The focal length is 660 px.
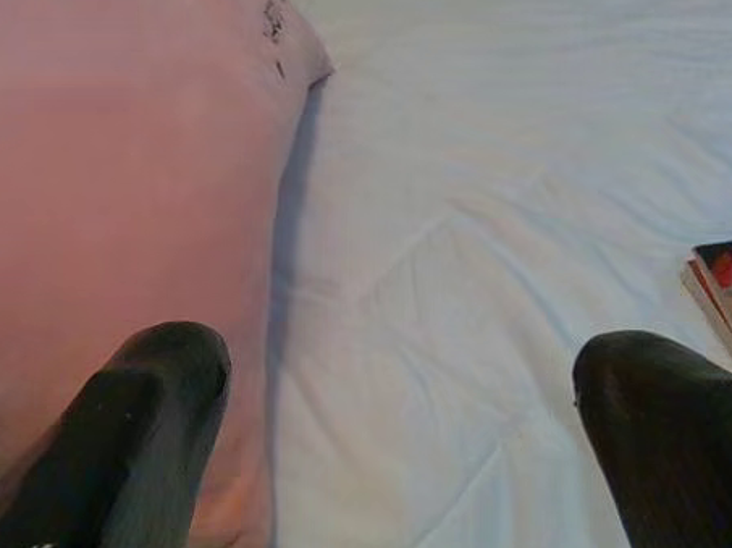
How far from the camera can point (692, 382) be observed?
78 mm

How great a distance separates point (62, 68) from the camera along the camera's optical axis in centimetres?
25.3

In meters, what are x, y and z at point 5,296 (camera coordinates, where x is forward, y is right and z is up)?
(0.200, -0.110, -0.007)

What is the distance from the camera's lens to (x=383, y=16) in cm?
59.6

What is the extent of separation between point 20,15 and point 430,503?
9.92 inches

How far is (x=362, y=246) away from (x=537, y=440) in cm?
15.0

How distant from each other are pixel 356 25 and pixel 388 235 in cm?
29.6

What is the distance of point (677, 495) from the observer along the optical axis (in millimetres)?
74

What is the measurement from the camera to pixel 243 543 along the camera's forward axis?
23.4 centimetres

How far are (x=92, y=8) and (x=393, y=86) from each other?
0.845ft

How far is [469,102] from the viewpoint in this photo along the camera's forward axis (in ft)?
1.524

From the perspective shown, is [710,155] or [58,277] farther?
[710,155]

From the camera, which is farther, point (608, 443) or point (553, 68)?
point (553, 68)

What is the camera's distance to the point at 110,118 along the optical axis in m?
0.250

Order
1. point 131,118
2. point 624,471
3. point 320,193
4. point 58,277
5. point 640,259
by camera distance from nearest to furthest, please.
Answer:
point 624,471 → point 58,277 → point 131,118 → point 640,259 → point 320,193

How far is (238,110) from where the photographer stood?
0.299 m

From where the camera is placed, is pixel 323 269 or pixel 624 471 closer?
pixel 624 471

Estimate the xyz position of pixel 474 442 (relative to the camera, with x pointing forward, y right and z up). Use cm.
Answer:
(27.4, 4.5, -7.0)

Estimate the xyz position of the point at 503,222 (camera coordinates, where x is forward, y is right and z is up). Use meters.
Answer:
(0.367, 0.076, 0.028)

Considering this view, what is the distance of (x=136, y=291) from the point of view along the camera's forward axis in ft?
0.724

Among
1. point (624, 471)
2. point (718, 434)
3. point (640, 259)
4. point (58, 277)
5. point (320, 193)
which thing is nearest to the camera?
point (718, 434)

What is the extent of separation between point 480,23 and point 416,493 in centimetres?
42.0

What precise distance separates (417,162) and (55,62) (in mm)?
228
